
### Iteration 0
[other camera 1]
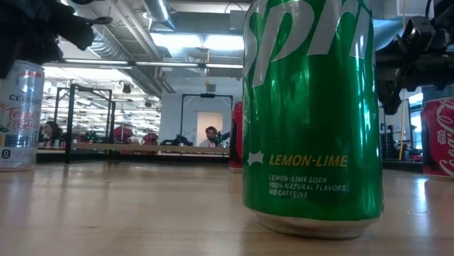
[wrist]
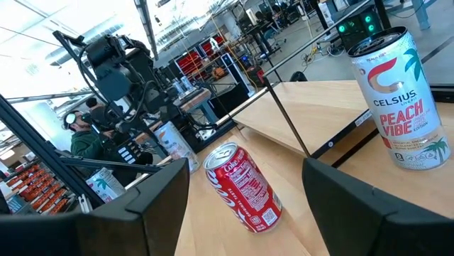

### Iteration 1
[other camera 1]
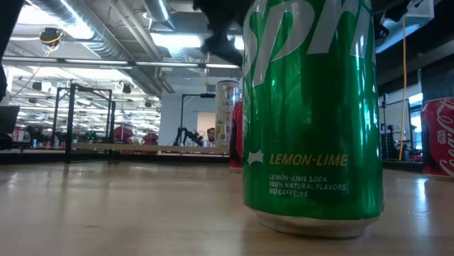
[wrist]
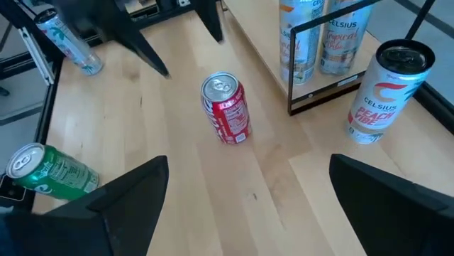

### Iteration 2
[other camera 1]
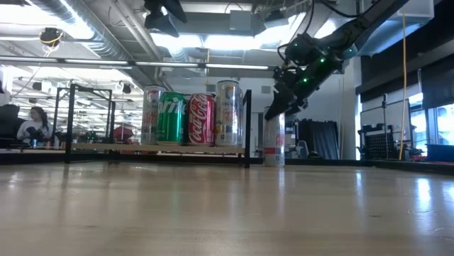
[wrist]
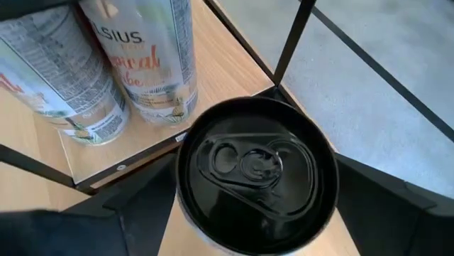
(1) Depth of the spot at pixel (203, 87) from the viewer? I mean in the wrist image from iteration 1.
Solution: ~1.1 ft
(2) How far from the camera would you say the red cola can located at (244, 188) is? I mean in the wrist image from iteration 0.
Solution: ~1.0 ft
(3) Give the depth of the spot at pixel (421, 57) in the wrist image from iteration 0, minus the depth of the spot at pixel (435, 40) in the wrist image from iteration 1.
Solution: 2.3 ft
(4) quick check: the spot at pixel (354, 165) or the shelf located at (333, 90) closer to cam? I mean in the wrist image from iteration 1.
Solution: the spot at pixel (354, 165)
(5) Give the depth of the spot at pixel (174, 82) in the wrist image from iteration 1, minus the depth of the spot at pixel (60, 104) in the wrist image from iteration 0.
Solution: -11.9 ft
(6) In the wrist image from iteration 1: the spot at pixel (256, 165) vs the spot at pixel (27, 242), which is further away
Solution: the spot at pixel (256, 165)
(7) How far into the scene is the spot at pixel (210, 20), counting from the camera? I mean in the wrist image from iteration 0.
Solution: ~14.4 ft
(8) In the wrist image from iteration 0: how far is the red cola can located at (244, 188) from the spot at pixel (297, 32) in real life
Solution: ~15.9 ft
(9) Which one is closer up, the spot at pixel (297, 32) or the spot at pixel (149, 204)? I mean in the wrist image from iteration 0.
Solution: the spot at pixel (149, 204)
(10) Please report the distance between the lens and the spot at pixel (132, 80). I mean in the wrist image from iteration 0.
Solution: ~1.8 ft
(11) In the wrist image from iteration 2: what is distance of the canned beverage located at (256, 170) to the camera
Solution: ~0.3 ft
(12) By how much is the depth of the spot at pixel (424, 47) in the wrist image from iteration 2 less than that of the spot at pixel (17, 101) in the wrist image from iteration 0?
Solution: 7.0 ft
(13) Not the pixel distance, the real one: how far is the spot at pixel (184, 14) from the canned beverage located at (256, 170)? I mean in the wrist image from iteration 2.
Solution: ~0.3 ft
